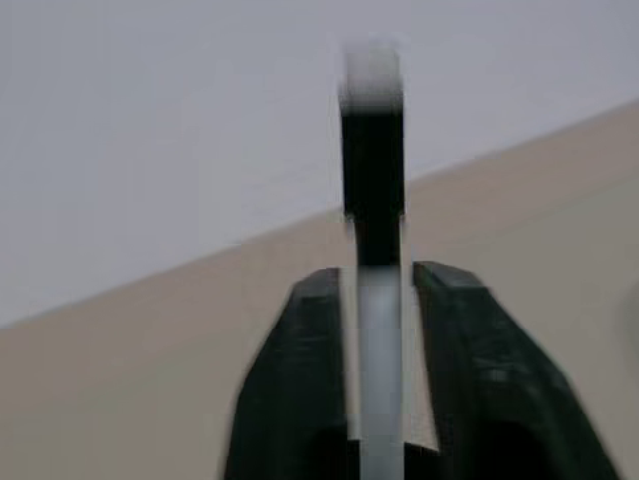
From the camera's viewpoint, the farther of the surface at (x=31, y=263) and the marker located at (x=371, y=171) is the surface at (x=31, y=263).
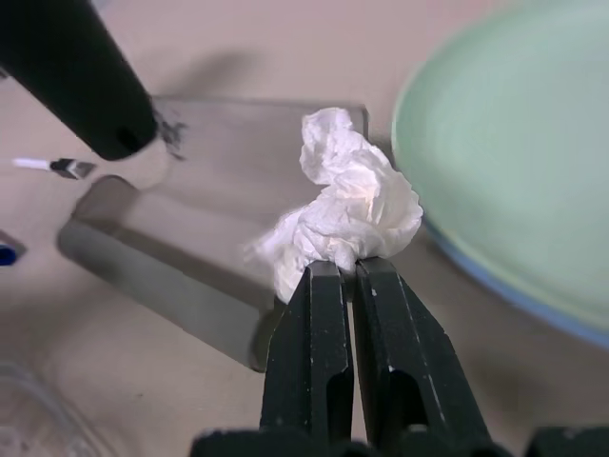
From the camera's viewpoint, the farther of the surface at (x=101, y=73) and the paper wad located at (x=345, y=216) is the surface at (x=101, y=73).
